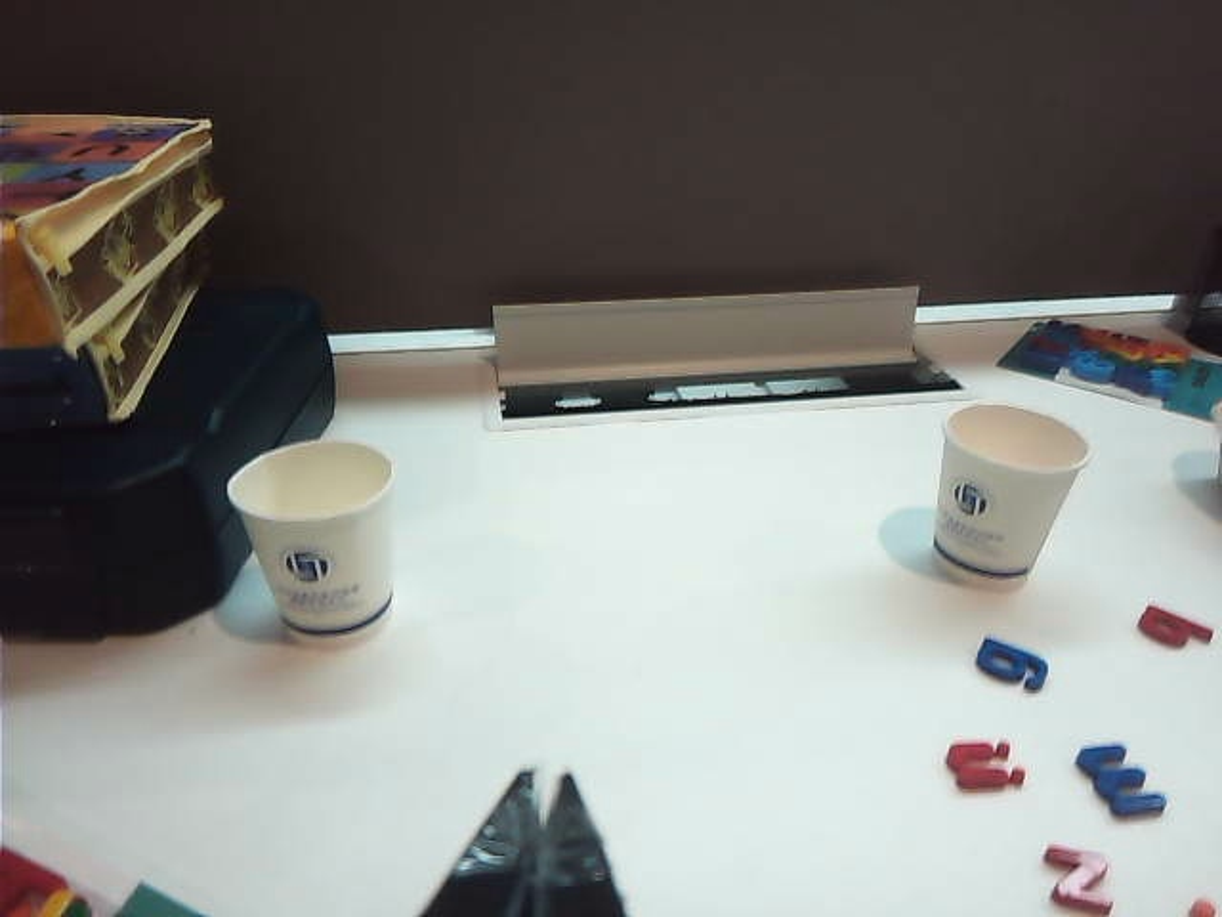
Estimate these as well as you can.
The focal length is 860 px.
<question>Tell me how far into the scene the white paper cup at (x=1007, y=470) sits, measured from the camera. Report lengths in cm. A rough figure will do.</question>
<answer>43</answer>
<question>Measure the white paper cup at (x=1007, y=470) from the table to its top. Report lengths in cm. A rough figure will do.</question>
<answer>9</answer>
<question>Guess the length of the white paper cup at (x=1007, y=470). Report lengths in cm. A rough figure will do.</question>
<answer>10</answer>
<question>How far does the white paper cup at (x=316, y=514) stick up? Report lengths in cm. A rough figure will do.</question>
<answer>9</answer>
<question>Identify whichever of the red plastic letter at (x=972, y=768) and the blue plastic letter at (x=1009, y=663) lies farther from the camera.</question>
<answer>blue plastic letter</answer>
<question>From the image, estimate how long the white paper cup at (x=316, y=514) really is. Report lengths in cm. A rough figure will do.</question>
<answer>10</answer>
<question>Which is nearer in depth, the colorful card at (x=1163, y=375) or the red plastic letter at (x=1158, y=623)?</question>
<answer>red plastic letter</answer>
